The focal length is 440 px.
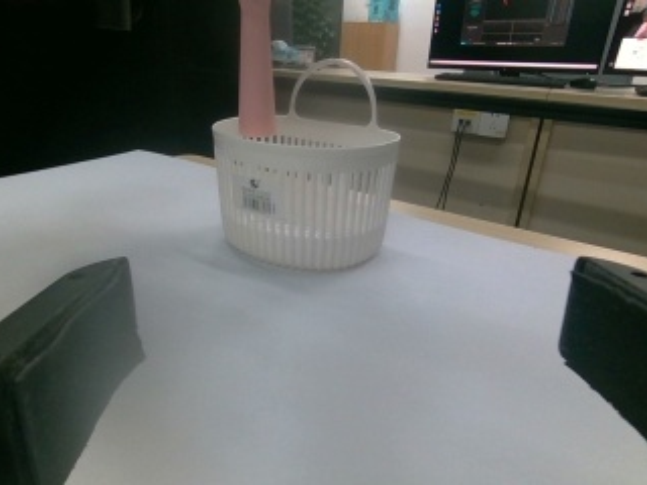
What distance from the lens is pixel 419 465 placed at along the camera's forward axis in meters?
0.193

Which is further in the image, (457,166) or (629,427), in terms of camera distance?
(457,166)

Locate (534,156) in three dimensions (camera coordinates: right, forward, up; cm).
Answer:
(66.2, 139.8, 27.0)

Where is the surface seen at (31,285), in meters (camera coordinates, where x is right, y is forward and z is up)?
(-0.213, 0.312, -0.032)

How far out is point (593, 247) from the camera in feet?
1.581

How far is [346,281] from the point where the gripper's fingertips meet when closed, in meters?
0.226

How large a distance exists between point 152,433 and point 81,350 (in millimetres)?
154

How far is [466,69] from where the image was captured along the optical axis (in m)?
1.756

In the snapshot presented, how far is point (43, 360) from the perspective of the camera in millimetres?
61

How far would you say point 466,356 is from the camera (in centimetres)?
26.2

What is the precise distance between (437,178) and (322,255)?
1.313 meters

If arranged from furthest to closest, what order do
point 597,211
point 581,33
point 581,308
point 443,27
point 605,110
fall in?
point 443,27 → point 581,33 → point 597,211 → point 605,110 → point 581,308

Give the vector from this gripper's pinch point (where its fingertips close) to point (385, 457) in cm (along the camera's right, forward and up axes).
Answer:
(2.2, 8.3, -8.9)

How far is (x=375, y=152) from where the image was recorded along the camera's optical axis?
0.318m

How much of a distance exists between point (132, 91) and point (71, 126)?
23.6cm

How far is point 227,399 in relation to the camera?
22.3 centimetres

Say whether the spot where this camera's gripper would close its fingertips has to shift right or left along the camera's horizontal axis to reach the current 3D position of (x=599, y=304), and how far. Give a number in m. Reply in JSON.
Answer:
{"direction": "right", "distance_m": 0.043}

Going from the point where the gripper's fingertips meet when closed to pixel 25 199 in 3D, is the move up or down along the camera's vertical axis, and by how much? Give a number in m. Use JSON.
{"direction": "up", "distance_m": 0.055}

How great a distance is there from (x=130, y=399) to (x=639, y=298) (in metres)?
0.220

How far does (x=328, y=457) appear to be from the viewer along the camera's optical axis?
7.63 inches

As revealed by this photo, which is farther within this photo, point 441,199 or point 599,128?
point 441,199

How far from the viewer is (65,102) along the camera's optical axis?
101.0 cm

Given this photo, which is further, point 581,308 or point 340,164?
point 340,164

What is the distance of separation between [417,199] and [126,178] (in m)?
1.232

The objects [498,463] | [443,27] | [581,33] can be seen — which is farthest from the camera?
[443,27]

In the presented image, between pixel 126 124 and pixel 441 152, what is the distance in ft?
3.314

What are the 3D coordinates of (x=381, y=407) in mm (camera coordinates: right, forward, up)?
(29, 222, -83)
